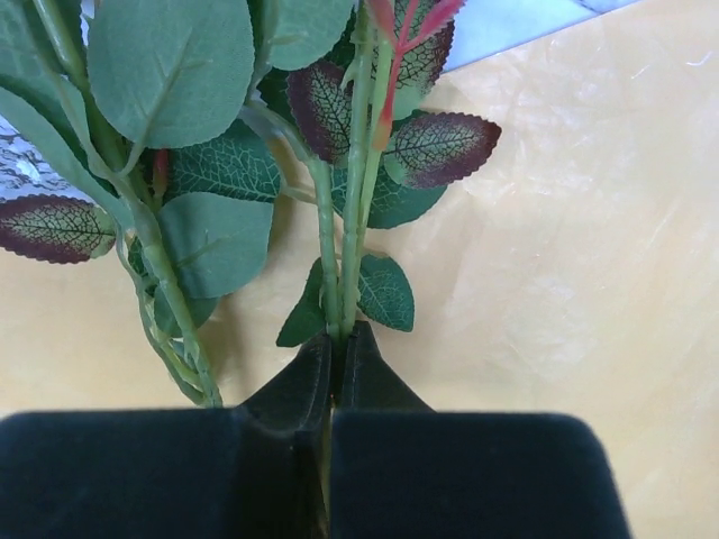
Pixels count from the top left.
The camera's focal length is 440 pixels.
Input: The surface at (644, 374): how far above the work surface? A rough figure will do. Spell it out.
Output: zero millimetres
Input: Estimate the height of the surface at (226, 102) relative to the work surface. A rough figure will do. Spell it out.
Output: thirty-six millimetres
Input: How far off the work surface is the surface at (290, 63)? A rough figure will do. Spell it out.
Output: thirty millimetres
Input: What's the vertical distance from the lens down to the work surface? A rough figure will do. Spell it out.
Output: one hundred thirty-three millimetres
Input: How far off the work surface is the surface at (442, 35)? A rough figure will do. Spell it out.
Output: sixteen millimetres
